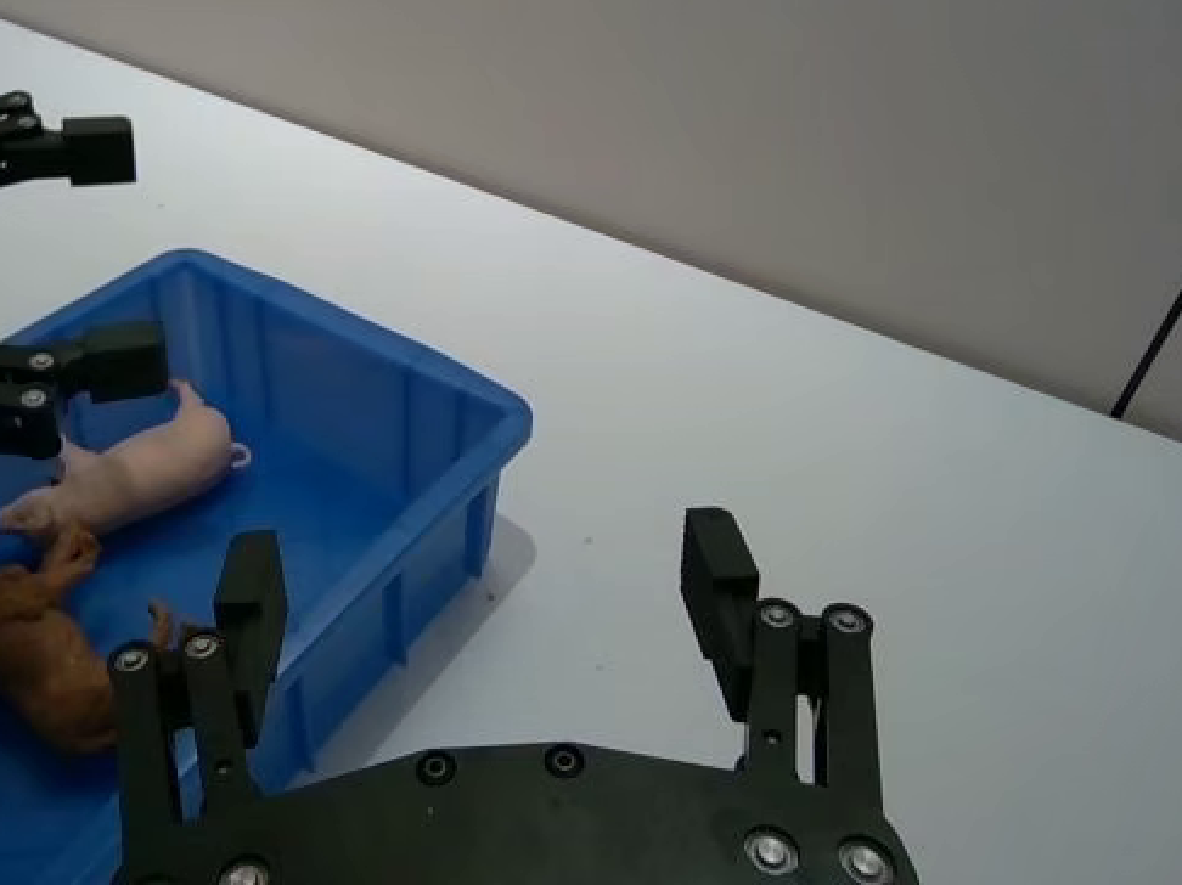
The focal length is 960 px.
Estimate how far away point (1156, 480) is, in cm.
41.4
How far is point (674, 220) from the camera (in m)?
0.54
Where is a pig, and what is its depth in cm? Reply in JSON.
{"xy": [176, 460], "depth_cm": 36.1}
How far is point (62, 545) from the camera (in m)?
0.33
